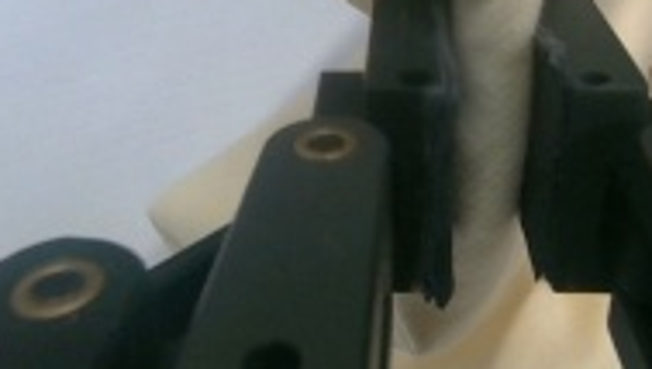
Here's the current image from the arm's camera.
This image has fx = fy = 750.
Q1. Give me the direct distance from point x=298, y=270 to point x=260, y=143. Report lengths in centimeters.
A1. Best guess: 14.7 centimeters.

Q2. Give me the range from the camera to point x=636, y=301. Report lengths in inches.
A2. The depth is 3.2 inches.

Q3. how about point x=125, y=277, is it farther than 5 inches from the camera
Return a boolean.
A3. false

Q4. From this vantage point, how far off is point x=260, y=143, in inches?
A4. I'd estimate 8.2 inches.

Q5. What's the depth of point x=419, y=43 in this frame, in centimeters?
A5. Maybe 8.8 centimeters.

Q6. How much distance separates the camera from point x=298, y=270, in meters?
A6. Depth: 0.063 meters.

